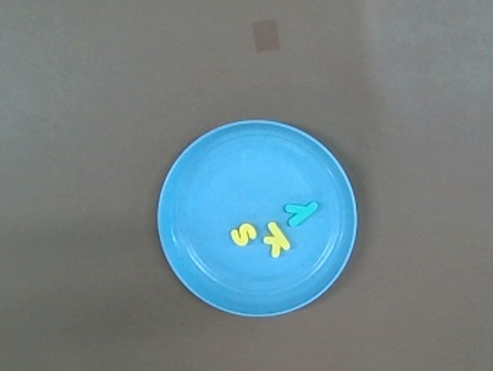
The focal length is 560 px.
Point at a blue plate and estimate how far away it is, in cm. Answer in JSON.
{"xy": [261, 176], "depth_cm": 56.9}
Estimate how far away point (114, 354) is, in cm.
59.4
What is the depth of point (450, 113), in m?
0.567
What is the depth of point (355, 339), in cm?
59.1
